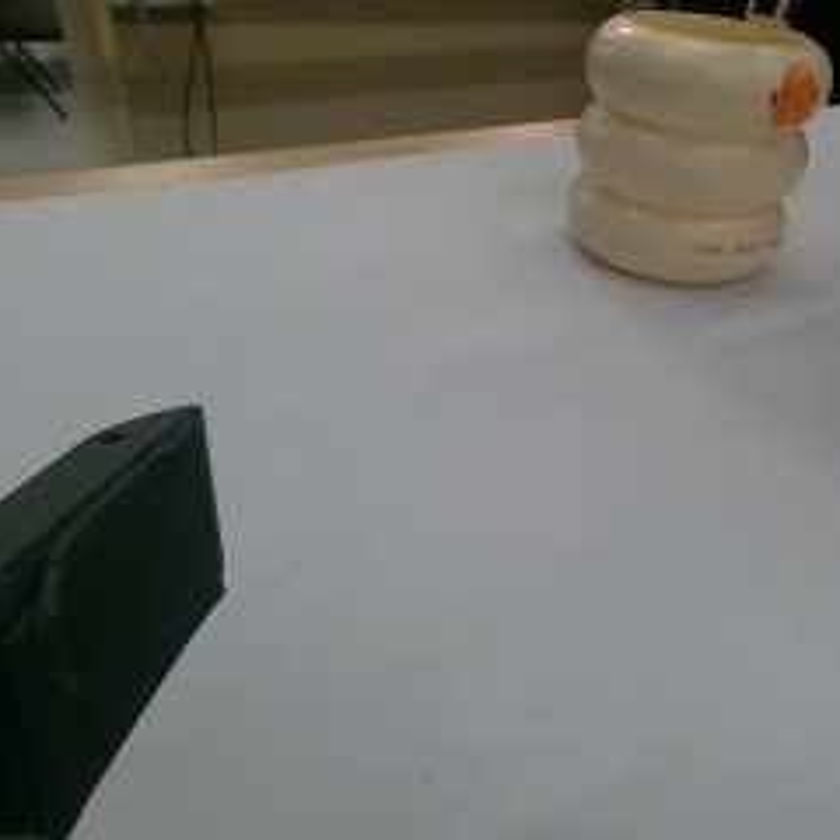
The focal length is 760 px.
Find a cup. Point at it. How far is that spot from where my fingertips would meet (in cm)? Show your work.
Where the fingertips would meet: pixel (580, 463), depth ≈ 11.2 cm
Cup: pixel (698, 148), depth ≈ 30.1 cm
Forward = object depth - fingertip depth = 30.1 - 11.2 = 18.9 cm
Right of the fingertips ≈ 6.5 cm
Down from the fingertips ≈ -11.4 cm
Total distance = sqrt(forward^2 + right^2 + down^2) = sqrt(18.9^2 + 6.5^2 + (-11.4)^2) = 23.0 cm
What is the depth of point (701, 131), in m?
0.30
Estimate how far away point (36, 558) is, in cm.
6.2
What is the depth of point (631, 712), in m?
0.16
